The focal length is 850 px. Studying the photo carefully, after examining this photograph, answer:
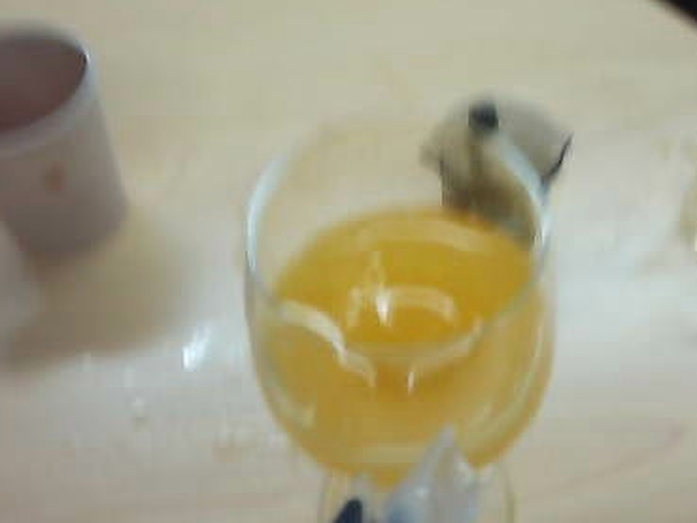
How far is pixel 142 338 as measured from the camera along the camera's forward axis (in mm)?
402

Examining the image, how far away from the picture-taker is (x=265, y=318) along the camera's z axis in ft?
0.682

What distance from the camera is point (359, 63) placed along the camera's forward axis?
0.490 metres

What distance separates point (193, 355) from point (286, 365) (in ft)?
0.651

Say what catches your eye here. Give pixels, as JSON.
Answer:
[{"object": "paper cup", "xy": [23, 133]}]

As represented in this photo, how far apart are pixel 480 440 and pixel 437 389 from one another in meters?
0.018

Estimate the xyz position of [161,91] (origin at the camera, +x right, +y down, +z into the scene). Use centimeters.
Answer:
(-10.3, -9.5, 48.7)

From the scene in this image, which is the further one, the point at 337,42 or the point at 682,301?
the point at 337,42

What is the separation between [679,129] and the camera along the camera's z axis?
0.443m

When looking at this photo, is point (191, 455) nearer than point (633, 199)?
Yes

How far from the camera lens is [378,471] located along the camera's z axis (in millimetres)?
200

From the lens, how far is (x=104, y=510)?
1.181ft

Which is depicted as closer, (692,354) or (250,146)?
(692,354)

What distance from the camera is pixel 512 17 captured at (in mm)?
501

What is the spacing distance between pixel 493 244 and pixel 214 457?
0.191 meters

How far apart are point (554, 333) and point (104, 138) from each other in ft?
0.718

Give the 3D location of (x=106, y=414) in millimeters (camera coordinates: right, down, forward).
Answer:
(-100, 63, 383)

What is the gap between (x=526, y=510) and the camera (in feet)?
1.124
